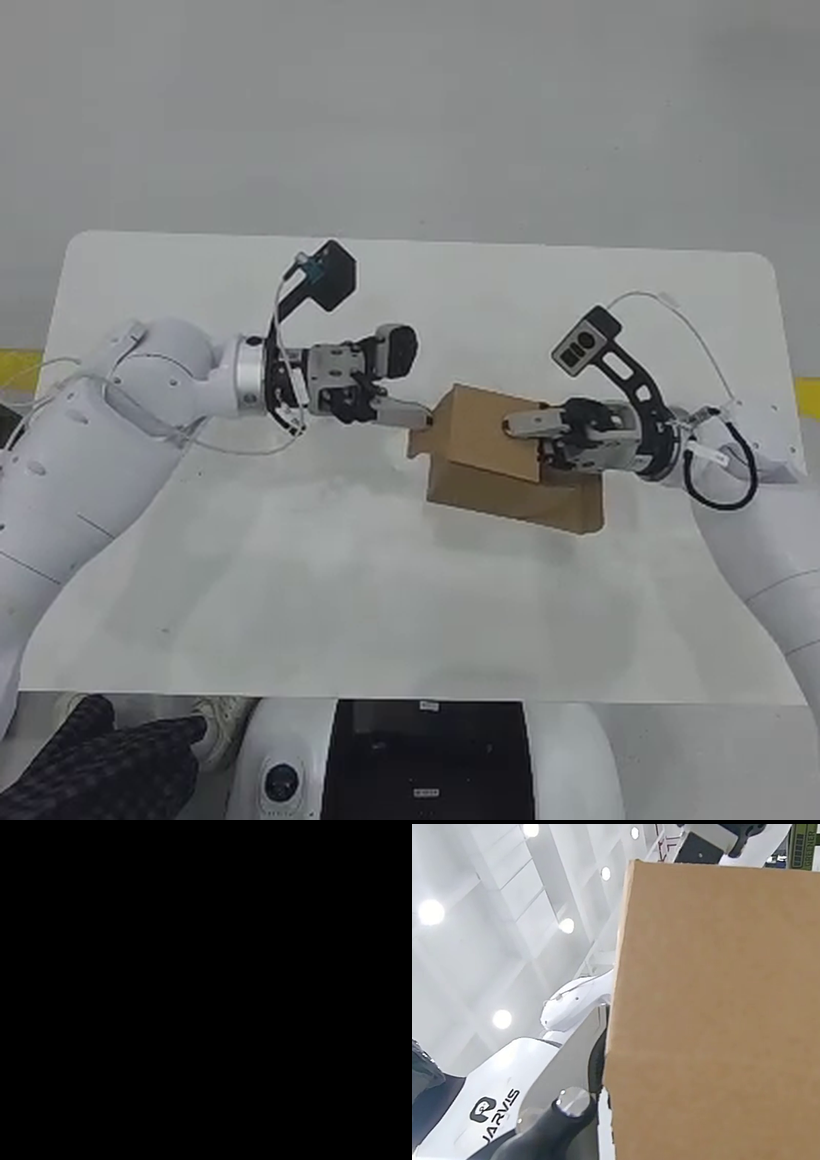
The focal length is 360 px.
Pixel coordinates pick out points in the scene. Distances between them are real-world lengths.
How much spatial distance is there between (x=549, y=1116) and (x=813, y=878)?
0.341 ft

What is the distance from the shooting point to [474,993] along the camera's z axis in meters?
4.62

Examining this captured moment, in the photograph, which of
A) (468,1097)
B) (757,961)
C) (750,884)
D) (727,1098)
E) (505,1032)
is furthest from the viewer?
(505,1032)

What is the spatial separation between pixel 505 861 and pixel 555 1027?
4.58m

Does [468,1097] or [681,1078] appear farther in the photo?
[468,1097]

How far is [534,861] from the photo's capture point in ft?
16.32

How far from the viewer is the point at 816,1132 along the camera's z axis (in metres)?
0.06

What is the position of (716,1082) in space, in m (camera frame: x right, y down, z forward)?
(0.018, 0.016, 0.063)

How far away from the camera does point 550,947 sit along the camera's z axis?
524.7 centimetres

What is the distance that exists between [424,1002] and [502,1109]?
4.26 m

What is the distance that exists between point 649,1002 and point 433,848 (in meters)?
4.86

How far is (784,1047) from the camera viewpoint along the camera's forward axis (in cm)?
6.7

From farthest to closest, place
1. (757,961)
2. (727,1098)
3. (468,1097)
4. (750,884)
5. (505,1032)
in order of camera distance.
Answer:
(505,1032) > (468,1097) > (750,884) > (757,961) > (727,1098)

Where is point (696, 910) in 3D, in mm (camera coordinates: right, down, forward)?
(22, -23, 97)

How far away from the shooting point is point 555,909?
17.577 feet

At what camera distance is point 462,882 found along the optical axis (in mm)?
4406

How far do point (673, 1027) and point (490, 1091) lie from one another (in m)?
0.41

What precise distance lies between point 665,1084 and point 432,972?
4.59 m

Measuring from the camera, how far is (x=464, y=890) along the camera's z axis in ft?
14.45

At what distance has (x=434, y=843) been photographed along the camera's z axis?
413.2cm

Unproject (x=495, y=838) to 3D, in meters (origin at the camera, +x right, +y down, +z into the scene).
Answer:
(-1.506, -1.931, 4.455)

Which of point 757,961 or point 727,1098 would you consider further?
point 757,961

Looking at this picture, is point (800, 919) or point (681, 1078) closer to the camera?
point (681, 1078)
